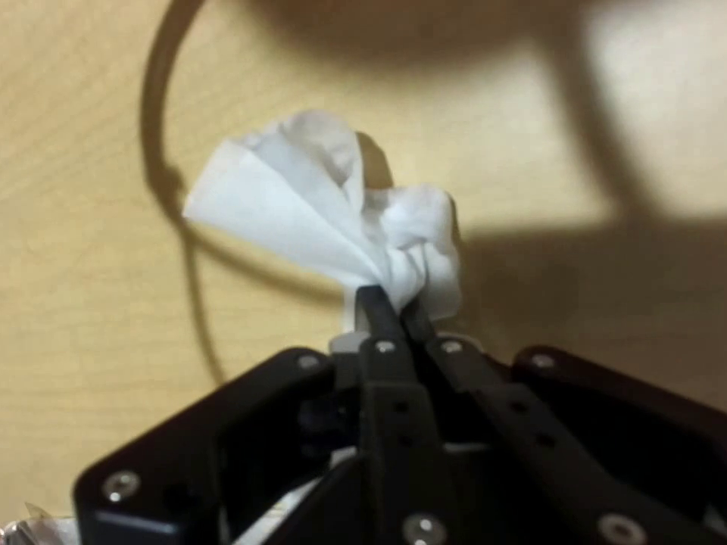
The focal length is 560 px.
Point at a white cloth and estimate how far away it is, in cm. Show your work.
Location: (326, 216)
Edge pixels: (219, 146), (459, 273)
Apparent size = √((459 - 219)² + (273 - 146)²) = 272 px
Real size ≈ 8.0 cm
Depth = focal length × real size / apparent size = 560 × 8.0 / 272 = 16.5 cm
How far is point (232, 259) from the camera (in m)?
0.201
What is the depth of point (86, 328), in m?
0.244
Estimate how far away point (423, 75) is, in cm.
15.7
